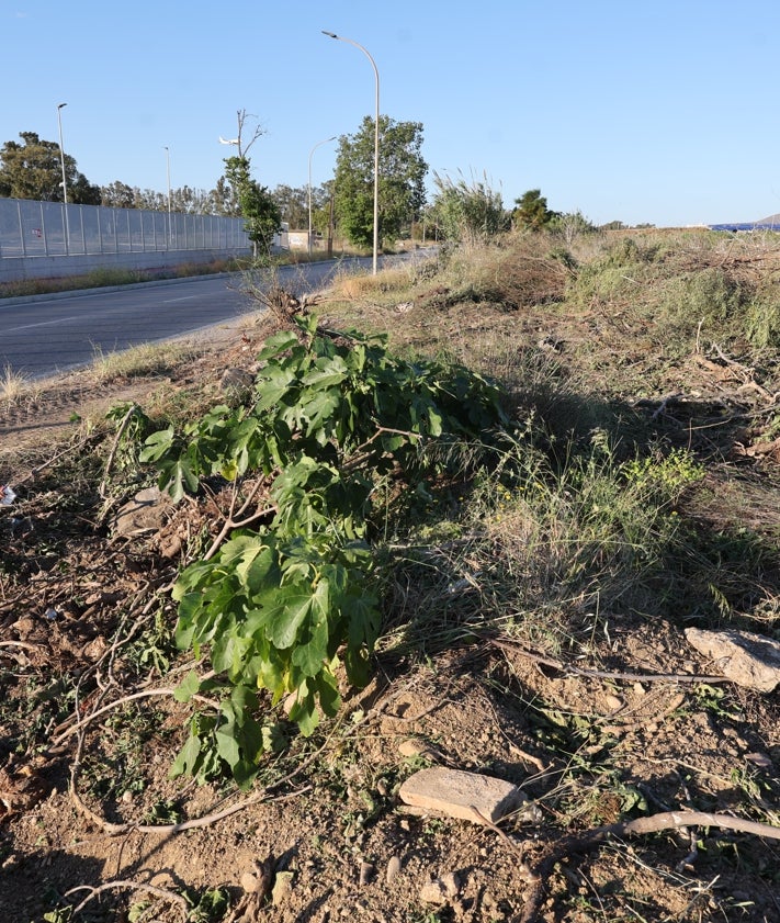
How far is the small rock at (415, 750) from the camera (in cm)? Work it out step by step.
Edge pixels: (397, 748), (437, 751)
Actual size ≈ 12.9 cm
Size in the image = √((437 - 397)² + (751 - 748)²) = 40 px
Focal length ≈ 780 px
Distance from the camera = focal length · actual size / size in the image = 780 · 12.9 / 40 = 251.6 cm
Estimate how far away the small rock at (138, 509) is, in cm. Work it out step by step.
Edge pixels: (114, 536), (162, 492)
Actual size ≈ 38.8 cm
Size in the image = √((162 - 114)² + (536 - 492)²) = 65 px
Distance from the camera = focal length · actual size / size in the image = 780 · 38.8 / 65 = 465.6 cm
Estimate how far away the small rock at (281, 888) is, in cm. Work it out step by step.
Edge pixels: (285, 871), (278, 906)
Actual size ≈ 10.1 cm
Size in the image = √((285 - 278)² + (906 - 871)²) = 36 px
Distance from the camera = focal length · actual size / size in the image = 780 · 10.1 / 36 = 218.8 cm
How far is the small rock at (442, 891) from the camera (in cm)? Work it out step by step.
Edge pixels: (419, 897), (459, 883)
Actual size ≈ 11.0 cm
Size in the image = √((459 - 419)² + (897 - 883)²) = 42 px
Distance from the camera = focal length · actual size / size in the image = 780 · 11.0 / 42 = 204.3 cm
